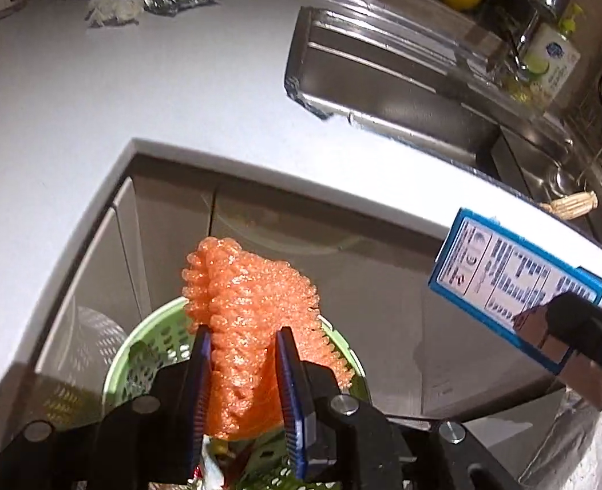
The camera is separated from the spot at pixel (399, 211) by 28.2 centimeters.
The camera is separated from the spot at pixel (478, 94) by 64.4 centimeters.
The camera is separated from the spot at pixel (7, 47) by 28.9 centimeters.
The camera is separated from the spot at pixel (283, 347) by 10.6 centimeters.
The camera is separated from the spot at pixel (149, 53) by 32.4 centimeters.
